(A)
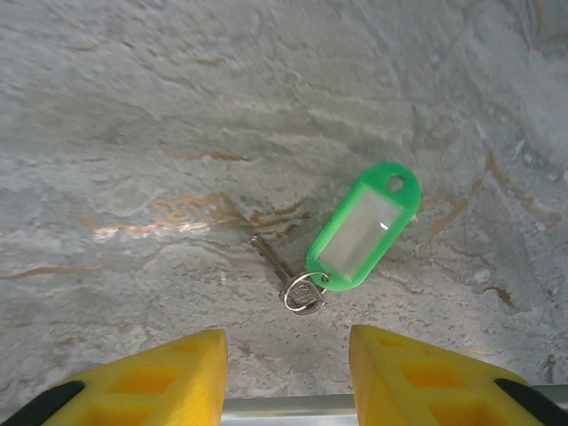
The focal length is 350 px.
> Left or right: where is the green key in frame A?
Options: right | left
right
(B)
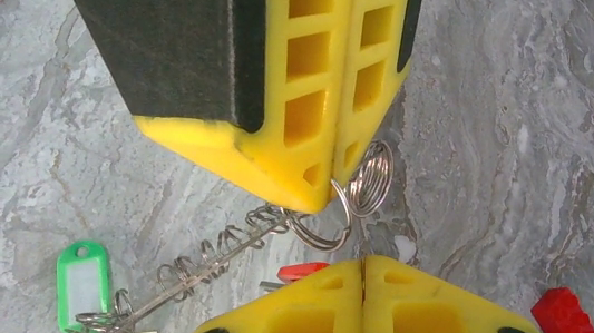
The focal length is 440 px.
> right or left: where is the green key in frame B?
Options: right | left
left
